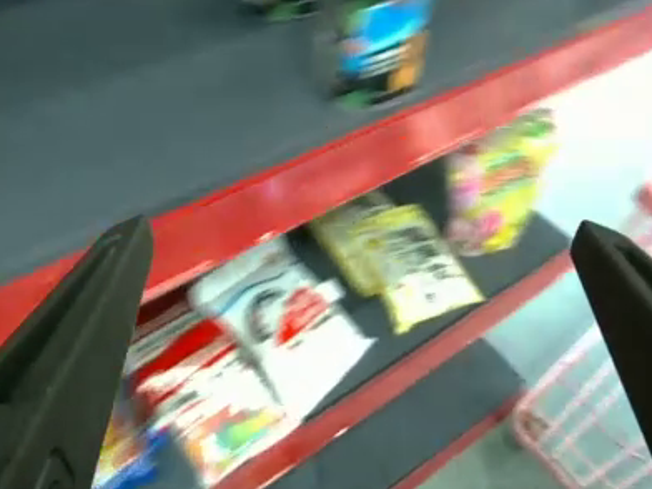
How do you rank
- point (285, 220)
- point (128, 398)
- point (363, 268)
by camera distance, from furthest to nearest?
1. point (363, 268)
2. point (128, 398)
3. point (285, 220)

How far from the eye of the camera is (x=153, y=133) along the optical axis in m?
0.347

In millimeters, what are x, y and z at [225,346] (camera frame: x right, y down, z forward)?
(-123, 127, 662)

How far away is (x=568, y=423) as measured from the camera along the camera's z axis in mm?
1144

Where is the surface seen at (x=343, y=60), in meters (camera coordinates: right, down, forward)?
(0.011, -0.113, 0.341)

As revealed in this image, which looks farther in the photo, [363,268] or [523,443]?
[523,443]

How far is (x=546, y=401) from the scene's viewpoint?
1165mm

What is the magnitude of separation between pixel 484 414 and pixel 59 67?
0.964 m

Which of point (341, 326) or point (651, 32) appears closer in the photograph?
point (651, 32)

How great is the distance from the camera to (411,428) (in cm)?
104.9

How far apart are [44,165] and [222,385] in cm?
38.7

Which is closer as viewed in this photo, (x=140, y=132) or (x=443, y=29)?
(x=140, y=132)

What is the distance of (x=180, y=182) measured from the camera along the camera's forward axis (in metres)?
0.313

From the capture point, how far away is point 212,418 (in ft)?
2.066

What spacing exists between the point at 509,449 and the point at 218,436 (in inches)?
29.94

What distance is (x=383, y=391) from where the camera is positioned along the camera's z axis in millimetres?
709

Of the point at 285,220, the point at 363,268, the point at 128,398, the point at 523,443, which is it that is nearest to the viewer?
the point at 285,220

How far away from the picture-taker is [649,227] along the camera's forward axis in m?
0.647

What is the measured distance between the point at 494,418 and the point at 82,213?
0.994m

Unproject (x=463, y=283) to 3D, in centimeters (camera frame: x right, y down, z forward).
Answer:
(19.6, 5.7, 77.4)

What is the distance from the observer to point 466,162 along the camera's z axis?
2.374 feet

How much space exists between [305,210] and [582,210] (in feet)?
4.838

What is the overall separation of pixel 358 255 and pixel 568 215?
1031mm
